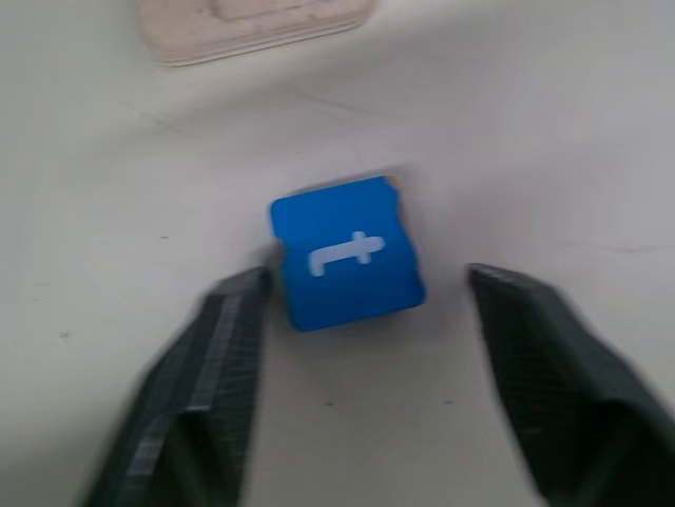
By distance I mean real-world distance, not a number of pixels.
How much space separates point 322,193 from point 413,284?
0.101 ft

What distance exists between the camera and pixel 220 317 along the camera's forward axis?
78 millimetres

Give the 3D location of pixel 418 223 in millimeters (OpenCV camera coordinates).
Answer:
(22, -8, 106)

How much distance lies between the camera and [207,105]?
10.9 cm

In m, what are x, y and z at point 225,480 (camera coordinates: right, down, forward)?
(-0.017, 0.035, 0.064)

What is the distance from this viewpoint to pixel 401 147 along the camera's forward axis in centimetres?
11.0

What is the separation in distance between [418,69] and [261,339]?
0.082m

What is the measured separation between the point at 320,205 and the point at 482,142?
0.156ft

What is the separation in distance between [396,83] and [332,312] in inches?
2.51

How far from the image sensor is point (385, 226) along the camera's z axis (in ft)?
0.321

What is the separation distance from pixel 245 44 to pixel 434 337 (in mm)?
88

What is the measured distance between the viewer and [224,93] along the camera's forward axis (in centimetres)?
10.9

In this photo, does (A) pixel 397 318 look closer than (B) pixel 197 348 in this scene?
No

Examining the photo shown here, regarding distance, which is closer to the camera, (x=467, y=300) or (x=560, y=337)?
(x=560, y=337)

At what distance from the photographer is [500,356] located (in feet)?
0.273

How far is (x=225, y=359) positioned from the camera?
0.221ft

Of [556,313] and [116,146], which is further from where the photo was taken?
[116,146]

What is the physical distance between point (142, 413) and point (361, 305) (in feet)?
0.167

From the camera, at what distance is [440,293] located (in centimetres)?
10.2

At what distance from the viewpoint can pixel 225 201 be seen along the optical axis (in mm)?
105

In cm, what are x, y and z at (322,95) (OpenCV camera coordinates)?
(-0.3, -4.2, 11.1)
